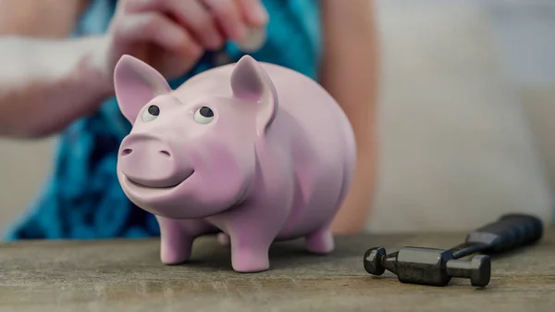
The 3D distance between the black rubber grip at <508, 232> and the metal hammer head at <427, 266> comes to 161 mm.
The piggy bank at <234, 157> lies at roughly 737 mm from the camera.
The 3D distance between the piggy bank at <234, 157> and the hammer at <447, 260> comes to 167 mm.
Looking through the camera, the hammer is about 714 mm away.
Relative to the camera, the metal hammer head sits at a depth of 713 mm.
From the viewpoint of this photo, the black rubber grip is 848 mm away.
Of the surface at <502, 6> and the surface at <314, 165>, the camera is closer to the surface at <314, 165>.
